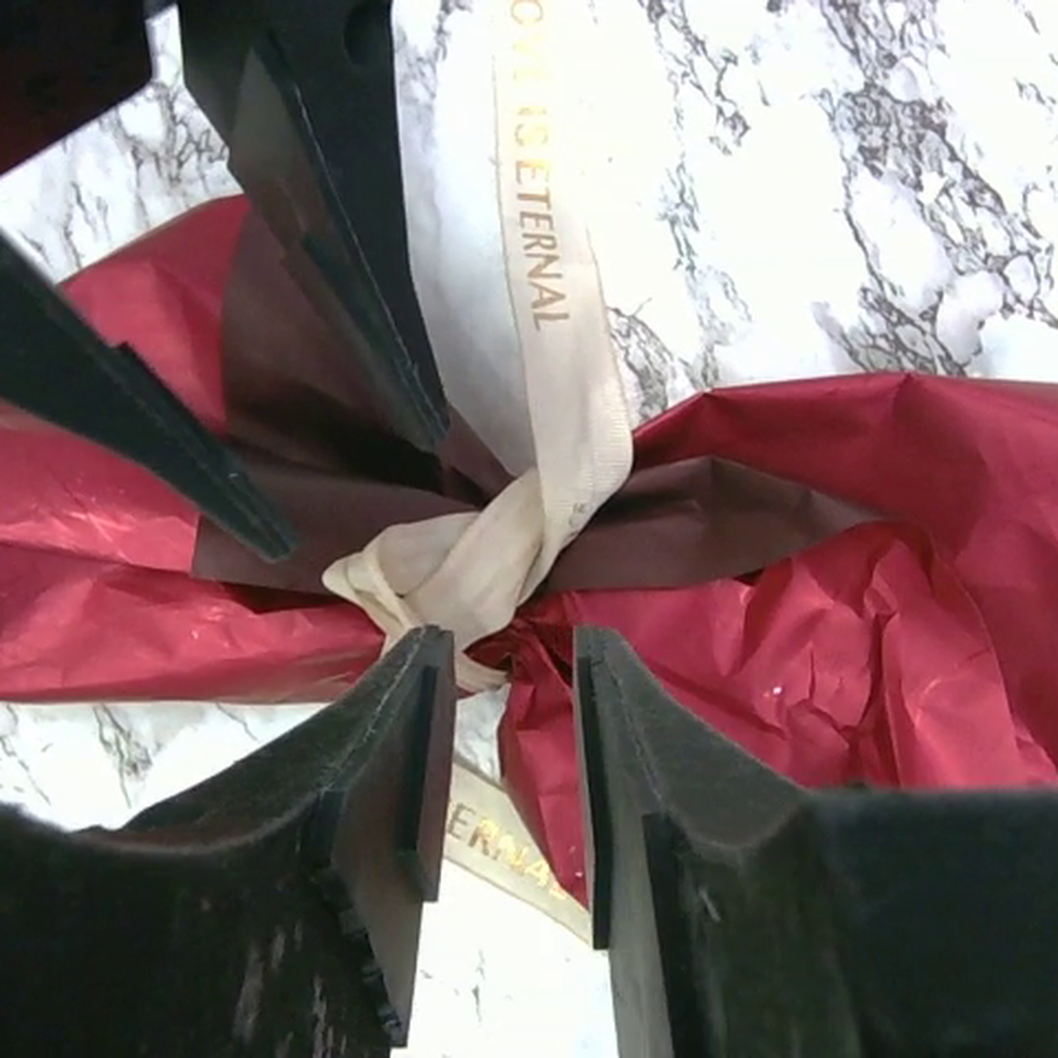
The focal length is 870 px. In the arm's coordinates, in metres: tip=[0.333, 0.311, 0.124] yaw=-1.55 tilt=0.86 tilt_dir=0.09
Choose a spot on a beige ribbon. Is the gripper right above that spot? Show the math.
Beige ribbon: at (459, 571)
Where the gripper would land: (545, 614)
Error right in the picture ~ -0.018 m
Error up in the picture ~ 0.010 m
Picture right, in the arm's axes = (cos(yaw), sin(yaw)) = (cos(-1.55), sin(-1.55)) = (0.021, -1.000)
Picture up, in the arm's axes = (-sin(yaw), cos(yaw)) = (1.000, 0.021)
Move = error right * picture right + error up * picture up = -0.018 * (0.021, -1.000) + 0.010 * (1.000, 0.021) = (0.010, 0.018) m
Goal = tip + move = (0.333, 0.311) + (0.010, 0.018) = (0.343, 0.329) m
Distance to move = sqrt(0.010**2 + 0.018**2) = 0.021 m
Lined up (within 0.02 m)? 0.021 >= 0.02, so no
